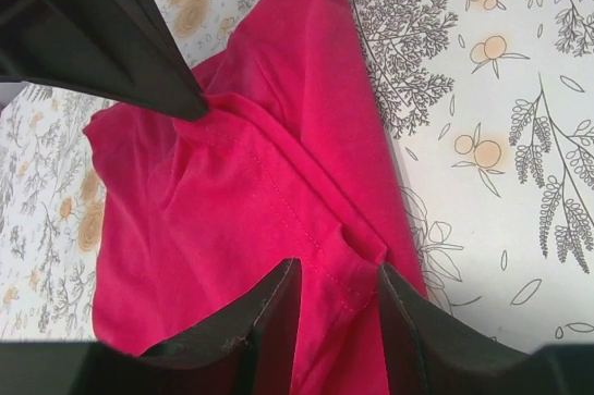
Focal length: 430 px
Sideways distance, fingertips to the magenta cloth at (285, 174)?
25 millimetres to the left
How far forward is the magenta cloth, measured from the fingertips along where the gripper points?
63 millimetres
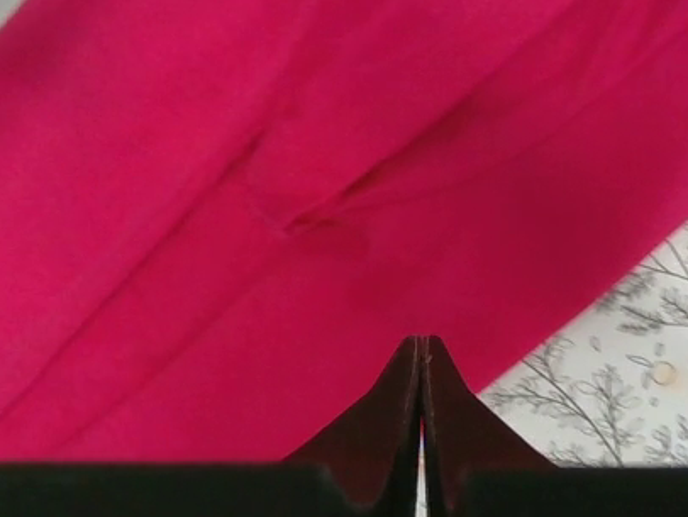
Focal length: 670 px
Sideways distance, fingertips to the magenta cloth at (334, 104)?
33 millimetres to the left
How far forward is the magenta cloth, measured from the fingertips along where the gripper points?
116 millimetres
